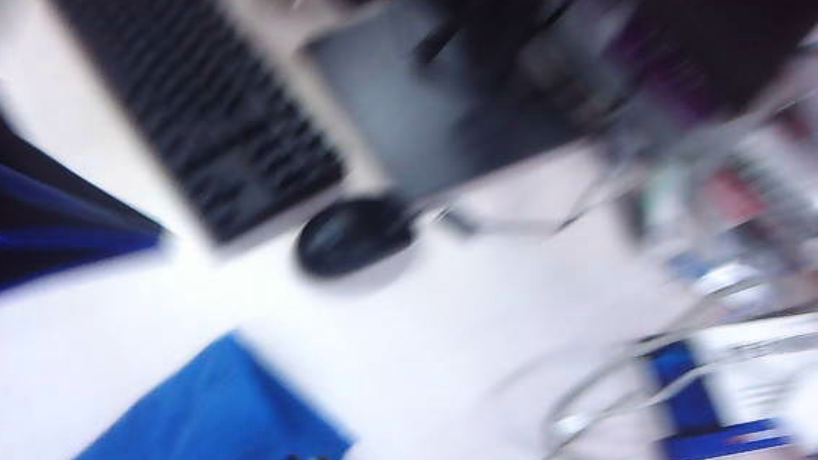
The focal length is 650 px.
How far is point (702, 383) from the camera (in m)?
0.51
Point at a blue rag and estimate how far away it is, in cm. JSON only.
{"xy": [191, 457], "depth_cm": 40.4}
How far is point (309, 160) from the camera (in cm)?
56.8
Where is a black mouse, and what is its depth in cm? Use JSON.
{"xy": [354, 236], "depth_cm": 54.0}
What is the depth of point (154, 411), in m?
0.46
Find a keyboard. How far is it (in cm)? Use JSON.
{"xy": [191, 85], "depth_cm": 60.2}
